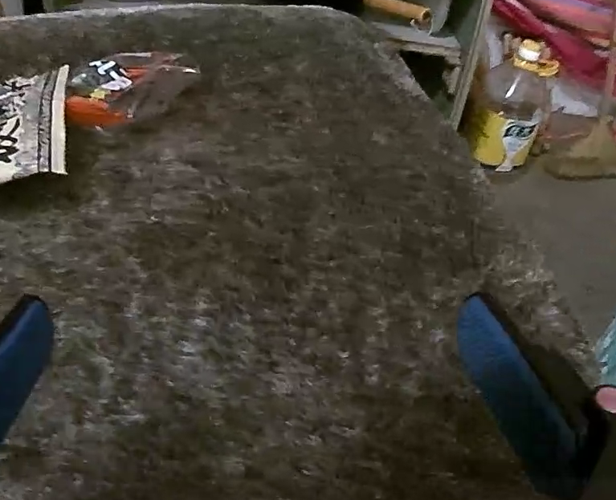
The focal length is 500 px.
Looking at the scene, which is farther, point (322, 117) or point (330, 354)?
point (322, 117)

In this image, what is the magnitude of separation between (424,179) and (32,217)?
209 millimetres

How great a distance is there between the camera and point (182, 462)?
0.516 feet

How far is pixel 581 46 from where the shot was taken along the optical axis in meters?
1.112

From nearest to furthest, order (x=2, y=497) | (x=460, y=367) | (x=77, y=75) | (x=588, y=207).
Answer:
(x=2, y=497) → (x=460, y=367) → (x=77, y=75) → (x=588, y=207)

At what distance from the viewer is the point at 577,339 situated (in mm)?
205

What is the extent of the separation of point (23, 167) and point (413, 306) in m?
0.186

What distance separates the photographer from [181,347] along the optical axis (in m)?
0.189

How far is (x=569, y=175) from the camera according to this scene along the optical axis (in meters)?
1.167

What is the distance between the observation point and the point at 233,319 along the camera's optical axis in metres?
0.201

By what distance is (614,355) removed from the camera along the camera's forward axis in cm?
22.7

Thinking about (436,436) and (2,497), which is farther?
(436,436)

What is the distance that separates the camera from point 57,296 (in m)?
0.193

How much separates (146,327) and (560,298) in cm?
19.0

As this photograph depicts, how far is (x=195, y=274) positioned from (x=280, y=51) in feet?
0.703

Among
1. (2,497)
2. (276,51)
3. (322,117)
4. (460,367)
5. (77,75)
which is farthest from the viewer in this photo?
(276,51)

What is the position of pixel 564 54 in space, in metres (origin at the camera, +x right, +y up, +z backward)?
(0.710, 0.486, -1.134)

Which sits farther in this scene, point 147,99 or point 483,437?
point 147,99

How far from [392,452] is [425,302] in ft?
0.235

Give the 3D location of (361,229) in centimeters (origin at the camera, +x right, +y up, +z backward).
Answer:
(2.6, 1.0, -24.1)

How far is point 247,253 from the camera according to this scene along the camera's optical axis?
0.224 m

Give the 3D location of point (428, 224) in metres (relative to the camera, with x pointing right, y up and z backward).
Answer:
(0.062, 0.012, -0.248)

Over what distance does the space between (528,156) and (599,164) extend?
22.6 centimetres
